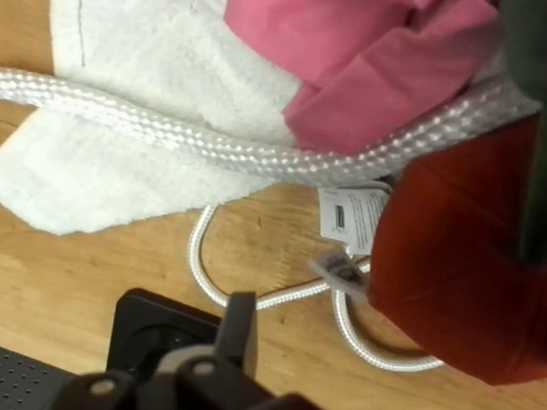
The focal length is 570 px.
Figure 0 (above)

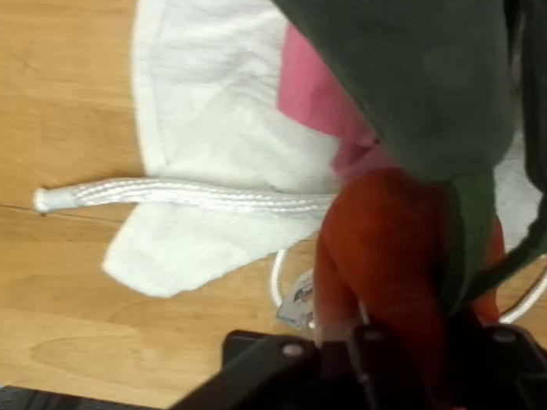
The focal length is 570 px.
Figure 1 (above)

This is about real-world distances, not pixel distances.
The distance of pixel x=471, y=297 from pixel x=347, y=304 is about 3.2 cm.
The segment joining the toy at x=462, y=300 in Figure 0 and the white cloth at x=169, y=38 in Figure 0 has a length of 16.6 cm.
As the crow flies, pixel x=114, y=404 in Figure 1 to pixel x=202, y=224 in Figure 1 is 102.9 cm.
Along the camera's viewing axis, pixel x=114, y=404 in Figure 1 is 123.1 cm out.
